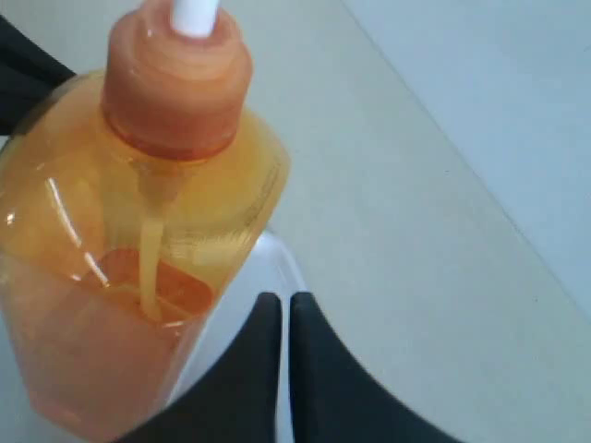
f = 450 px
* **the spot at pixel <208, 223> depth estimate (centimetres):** 12.8
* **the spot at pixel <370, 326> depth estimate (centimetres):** 37.8
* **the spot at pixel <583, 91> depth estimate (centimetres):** 45.6
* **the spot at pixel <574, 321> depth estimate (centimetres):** 47.2
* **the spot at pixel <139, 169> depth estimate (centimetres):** 12.0
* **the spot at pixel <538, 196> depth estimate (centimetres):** 51.1
